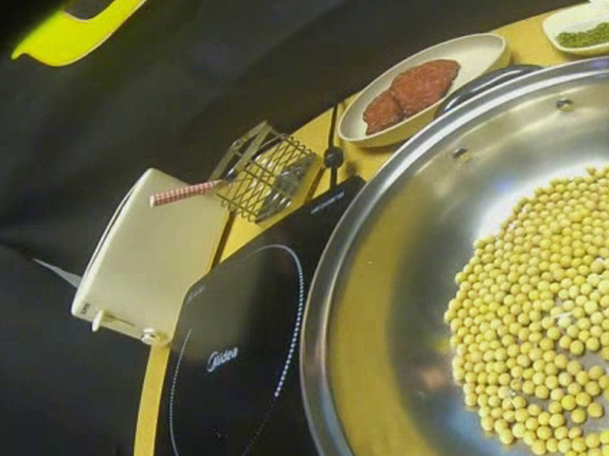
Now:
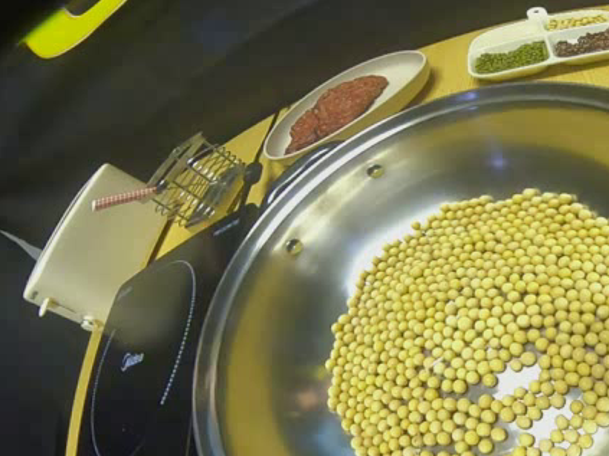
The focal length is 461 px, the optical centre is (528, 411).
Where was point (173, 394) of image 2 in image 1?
[288, 381]
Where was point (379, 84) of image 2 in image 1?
[452, 66]
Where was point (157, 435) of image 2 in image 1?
[274, 432]
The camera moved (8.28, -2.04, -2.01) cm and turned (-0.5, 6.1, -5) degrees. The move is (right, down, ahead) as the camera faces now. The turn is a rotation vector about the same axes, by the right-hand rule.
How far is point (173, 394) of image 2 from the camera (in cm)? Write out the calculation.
Same point in image 1: (288, 381)
Lens distortion: too large to triangulate
Depth ≈ 24.8 cm
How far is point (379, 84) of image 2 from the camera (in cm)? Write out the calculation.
Same point in image 1: (452, 66)
Lens distortion: too large to triangulate
Depth ≈ 37.2 cm
